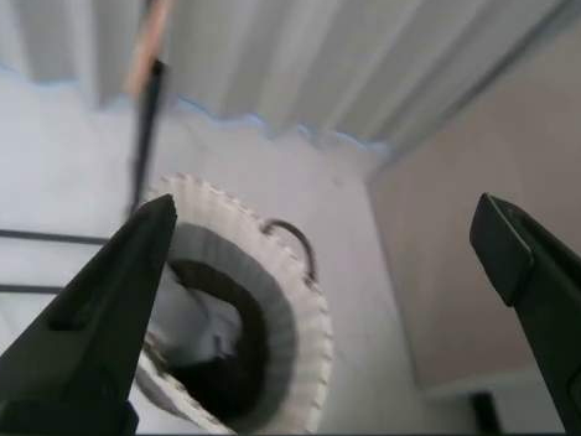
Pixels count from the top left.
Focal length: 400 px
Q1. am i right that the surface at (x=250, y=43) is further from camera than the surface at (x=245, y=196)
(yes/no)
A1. no

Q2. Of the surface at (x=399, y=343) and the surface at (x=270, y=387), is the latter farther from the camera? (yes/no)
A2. no

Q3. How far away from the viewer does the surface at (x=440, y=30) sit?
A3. approx. 117.9cm

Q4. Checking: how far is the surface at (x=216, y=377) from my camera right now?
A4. approx. 102.0cm

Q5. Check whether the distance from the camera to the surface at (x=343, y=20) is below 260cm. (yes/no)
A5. yes

